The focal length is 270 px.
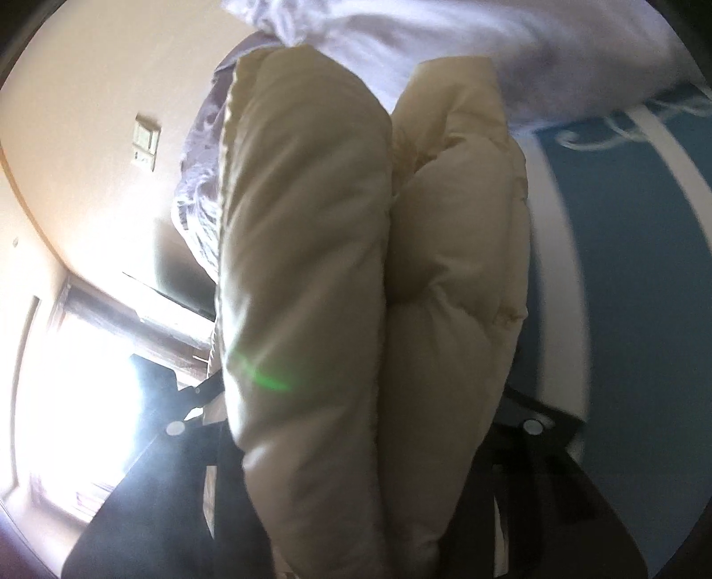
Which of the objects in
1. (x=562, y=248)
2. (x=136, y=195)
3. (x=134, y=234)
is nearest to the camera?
(x=562, y=248)

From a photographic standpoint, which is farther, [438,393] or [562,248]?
[562,248]

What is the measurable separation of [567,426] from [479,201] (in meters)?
0.125

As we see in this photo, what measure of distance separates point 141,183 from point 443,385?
3.006ft

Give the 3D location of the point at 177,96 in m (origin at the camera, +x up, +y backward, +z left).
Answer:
(0.380, -0.350, 0.347)

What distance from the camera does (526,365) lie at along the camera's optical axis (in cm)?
13.3

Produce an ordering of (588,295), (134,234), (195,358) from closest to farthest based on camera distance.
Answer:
(588,295) < (134,234) < (195,358)

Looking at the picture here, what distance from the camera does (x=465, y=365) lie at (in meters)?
0.060

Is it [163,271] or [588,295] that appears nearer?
[588,295]

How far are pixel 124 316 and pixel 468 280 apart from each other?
3823 mm

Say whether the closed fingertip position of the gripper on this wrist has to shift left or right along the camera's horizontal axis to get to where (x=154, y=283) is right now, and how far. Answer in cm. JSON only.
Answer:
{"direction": "left", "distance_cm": 85.3}

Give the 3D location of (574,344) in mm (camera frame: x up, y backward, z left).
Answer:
(-30, -114, -123)

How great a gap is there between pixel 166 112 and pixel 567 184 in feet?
2.209

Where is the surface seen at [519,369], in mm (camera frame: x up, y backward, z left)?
(-47, -136, -98)

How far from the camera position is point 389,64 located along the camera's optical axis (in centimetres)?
17.2

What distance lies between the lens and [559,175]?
0.155m

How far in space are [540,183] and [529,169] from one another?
22 mm

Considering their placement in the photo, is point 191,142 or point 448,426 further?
point 191,142

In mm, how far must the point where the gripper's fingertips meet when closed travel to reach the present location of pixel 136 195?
940

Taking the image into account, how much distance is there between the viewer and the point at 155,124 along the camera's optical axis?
0.408m

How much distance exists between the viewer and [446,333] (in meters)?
0.060

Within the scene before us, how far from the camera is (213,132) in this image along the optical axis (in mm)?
315

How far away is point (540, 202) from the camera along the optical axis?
0.164 metres

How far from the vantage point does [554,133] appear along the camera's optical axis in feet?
0.545

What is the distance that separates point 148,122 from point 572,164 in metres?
0.748

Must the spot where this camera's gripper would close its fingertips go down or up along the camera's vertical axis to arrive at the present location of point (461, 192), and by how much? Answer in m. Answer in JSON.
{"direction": "up", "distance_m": 0.061}

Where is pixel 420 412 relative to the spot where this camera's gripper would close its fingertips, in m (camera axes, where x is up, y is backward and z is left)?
(0.007, 0.069, -0.015)
